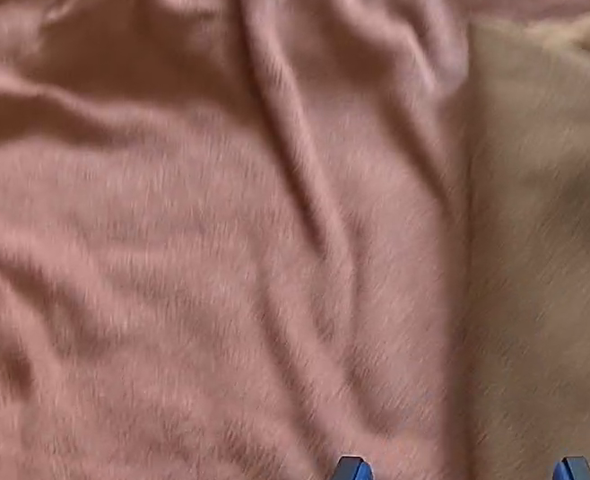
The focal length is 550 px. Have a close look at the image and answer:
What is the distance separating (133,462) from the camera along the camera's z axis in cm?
13.4

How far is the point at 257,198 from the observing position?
177 mm

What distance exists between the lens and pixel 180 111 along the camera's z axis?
0.658 feet

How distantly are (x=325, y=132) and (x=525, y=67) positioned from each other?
0.075 meters

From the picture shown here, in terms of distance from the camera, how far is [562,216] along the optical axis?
15.0 cm

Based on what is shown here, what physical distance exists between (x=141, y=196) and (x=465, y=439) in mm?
127

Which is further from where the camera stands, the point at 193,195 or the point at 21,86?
the point at 21,86

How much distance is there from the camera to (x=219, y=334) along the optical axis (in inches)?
6.00

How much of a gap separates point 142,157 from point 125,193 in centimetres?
1.5

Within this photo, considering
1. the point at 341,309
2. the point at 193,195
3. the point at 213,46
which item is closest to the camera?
the point at 341,309

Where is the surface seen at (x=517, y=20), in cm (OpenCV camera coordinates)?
(8.8, -9.8, 21.1)

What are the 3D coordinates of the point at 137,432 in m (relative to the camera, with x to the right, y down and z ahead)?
(-0.044, 0.048, 0.138)

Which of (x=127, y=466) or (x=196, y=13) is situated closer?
(x=127, y=466)

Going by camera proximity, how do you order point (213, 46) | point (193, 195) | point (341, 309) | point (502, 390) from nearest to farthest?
point (502, 390) < point (341, 309) < point (193, 195) < point (213, 46)

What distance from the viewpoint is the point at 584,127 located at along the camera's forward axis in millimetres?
163

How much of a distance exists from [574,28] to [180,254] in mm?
173

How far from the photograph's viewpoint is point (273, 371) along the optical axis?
14.5 cm

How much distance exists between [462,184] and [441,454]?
0.286 ft

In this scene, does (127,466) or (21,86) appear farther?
(21,86)

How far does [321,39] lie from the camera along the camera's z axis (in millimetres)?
207

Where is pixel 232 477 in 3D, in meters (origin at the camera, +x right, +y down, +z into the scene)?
(-0.018, 0.058, 0.130)

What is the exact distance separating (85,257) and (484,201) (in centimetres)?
12.6

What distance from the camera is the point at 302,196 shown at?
0.176m
